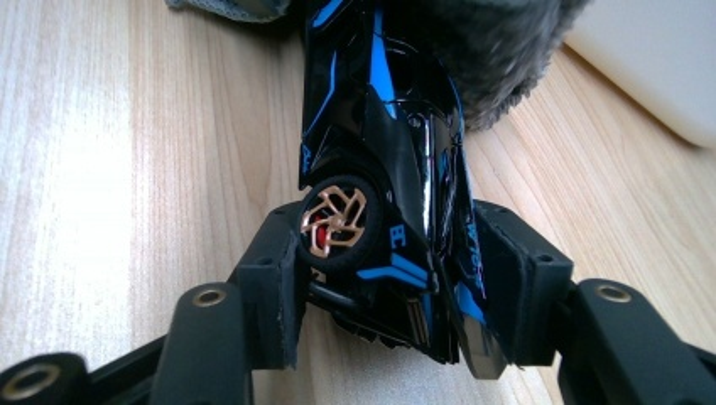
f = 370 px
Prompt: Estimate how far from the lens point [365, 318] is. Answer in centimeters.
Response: Around 8.3 cm

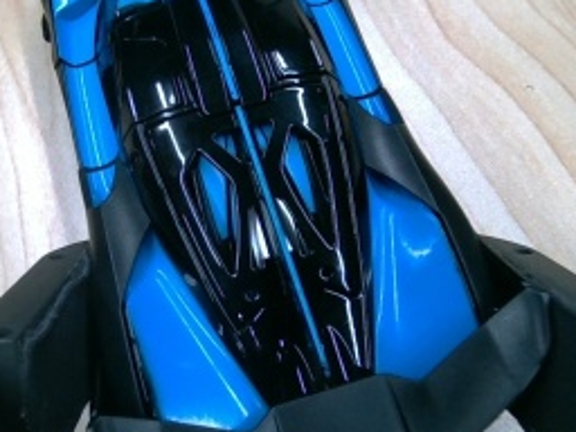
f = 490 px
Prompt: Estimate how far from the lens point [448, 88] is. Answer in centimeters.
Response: Around 13.2 cm

